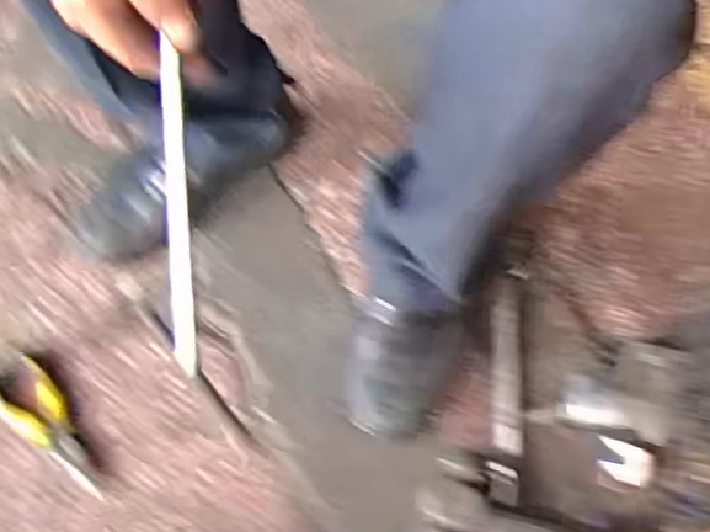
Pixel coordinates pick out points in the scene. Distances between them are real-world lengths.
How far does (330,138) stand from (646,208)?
37.1cm

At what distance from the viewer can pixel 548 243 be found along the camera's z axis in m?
0.85

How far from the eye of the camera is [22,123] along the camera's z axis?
2.960 ft

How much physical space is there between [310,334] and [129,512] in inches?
9.08

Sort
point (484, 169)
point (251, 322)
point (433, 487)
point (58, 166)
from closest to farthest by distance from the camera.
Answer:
point (484, 169) → point (433, 487) → point (251, 322) → point (58, 166)

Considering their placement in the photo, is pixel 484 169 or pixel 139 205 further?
pixel 139 205

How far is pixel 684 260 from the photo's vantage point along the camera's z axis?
2.780 ft

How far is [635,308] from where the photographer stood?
31.64 inches

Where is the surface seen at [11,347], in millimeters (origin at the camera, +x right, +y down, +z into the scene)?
(-320, 75, 740)

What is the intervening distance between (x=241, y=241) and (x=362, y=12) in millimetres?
473

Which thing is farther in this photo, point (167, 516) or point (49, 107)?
point (49, 107)

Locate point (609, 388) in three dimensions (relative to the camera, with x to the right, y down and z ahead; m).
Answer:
(0.225, 0.107, 0.701)

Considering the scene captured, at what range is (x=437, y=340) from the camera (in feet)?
2.33

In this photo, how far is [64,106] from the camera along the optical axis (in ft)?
3.00

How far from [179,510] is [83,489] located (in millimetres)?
81

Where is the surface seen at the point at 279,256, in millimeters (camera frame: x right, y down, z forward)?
(-78, -11, 813)

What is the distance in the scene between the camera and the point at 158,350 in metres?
0.74

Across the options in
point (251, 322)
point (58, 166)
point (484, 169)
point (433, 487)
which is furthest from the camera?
point (58, 166)

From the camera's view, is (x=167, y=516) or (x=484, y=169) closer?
(x=484, y=169)

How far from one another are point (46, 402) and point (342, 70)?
20.94 inches

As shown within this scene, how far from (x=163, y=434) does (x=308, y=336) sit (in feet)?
0.55

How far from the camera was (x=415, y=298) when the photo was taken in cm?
70.5

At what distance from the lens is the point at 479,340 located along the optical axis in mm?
739
